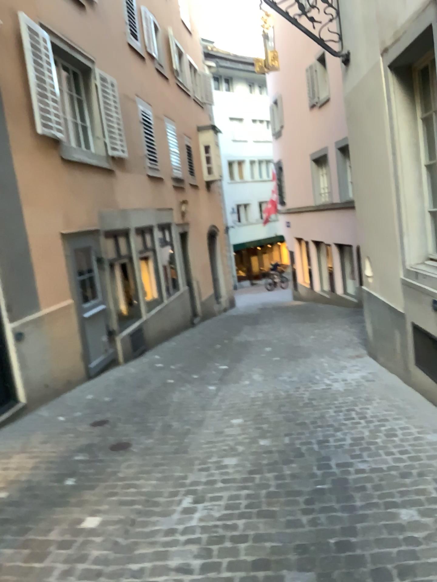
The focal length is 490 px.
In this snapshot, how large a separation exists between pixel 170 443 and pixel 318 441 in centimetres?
117

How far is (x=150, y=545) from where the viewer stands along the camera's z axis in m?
2.41

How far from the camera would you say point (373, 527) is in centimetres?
231

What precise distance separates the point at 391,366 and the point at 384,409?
1052 mm

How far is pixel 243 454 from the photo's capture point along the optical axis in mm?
3434

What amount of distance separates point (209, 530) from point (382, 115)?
11.8ft

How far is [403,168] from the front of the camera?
13.9 ft

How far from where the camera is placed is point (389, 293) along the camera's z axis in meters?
4.73

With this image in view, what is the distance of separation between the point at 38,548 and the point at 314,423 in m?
2.22

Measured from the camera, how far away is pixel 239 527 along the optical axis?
96.8 inches

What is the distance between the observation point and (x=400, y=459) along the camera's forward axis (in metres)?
3.01

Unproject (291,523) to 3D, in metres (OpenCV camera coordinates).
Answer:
(0.37, 1.19, 2.44)

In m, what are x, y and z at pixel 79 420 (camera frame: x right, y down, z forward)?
(-1.33, 1.31, 4.68)

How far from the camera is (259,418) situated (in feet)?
13.9

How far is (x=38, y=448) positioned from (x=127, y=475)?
43.4 inches

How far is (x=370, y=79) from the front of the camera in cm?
442

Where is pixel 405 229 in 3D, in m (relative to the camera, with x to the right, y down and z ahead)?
(1.66, -0.49, 4.30)
